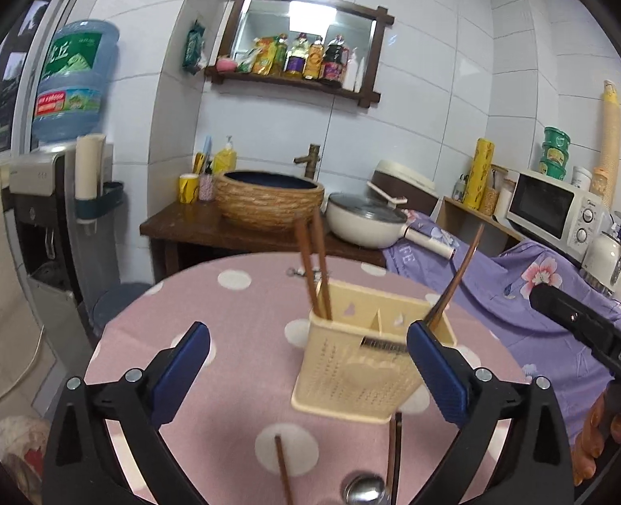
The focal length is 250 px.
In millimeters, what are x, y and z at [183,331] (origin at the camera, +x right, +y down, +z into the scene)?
(-199, 124, 337)

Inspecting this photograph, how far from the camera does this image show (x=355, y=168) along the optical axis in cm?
110.1

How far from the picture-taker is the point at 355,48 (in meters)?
0.85

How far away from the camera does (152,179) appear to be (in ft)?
2.23

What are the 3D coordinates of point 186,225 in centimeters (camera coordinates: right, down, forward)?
(-38.9, -8.5, 70.7)

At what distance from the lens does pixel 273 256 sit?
63.2 centimetres

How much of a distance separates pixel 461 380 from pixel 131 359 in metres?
0.37

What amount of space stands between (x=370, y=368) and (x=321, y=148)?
101.5 cm

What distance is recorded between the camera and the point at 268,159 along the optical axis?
3.435 feet

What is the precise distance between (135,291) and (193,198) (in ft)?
1.44

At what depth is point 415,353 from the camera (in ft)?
0.32

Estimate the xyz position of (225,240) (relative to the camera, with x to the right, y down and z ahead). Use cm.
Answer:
(-24.7, -3.6, 68.8)

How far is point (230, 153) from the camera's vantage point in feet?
3.14

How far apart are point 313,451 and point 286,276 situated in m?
0.39

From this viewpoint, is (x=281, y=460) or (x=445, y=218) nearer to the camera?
(x=281, y=460)

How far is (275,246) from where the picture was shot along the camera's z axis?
0.70m

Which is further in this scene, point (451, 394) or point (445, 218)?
point (445, 218)

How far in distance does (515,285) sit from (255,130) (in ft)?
3.92

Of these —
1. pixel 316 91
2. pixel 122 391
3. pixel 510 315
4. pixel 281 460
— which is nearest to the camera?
pixel 122 391

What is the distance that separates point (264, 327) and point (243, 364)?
0.09 meters

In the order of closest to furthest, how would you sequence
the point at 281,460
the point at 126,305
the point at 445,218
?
the point at 281,460, the point at 126,305, the point at 445,218

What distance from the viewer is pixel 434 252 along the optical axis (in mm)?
734

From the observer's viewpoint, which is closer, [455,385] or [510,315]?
[455,385]
